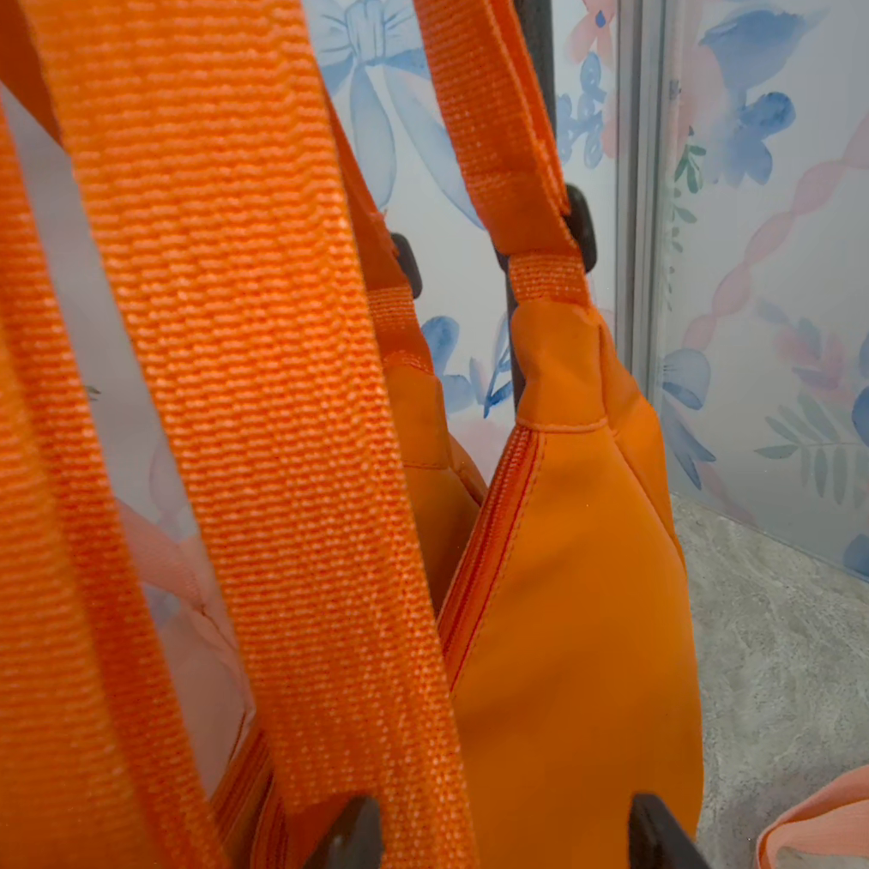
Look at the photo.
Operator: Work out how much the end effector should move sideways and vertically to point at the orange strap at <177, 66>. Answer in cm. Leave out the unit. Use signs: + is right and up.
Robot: (-3.8, 9.9)
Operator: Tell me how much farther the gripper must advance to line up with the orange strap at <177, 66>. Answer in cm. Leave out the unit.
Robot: 1.7
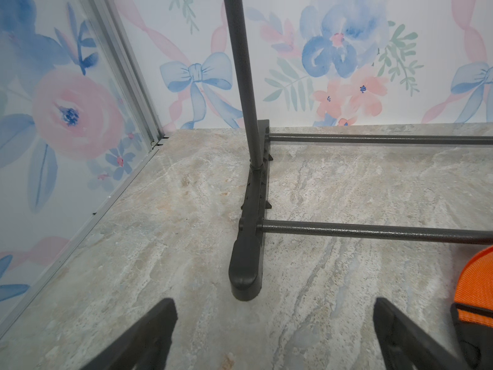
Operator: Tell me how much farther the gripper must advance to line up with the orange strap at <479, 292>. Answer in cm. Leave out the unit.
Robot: 5.5
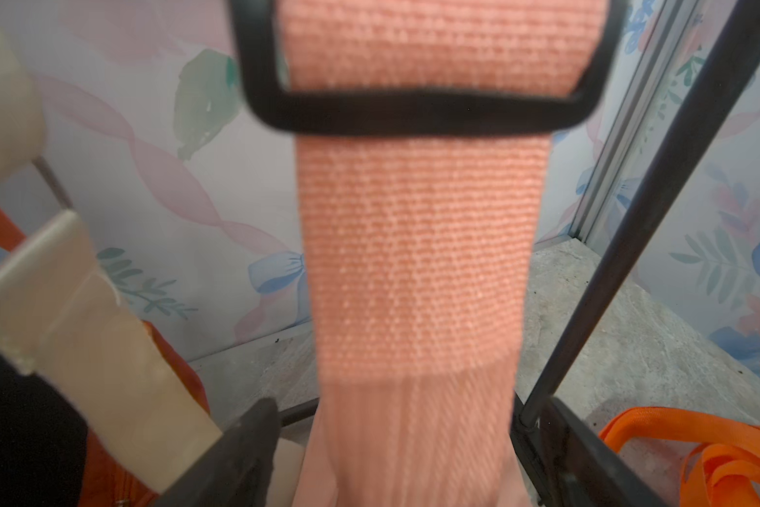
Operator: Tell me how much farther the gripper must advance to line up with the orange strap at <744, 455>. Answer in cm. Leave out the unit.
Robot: 10.7
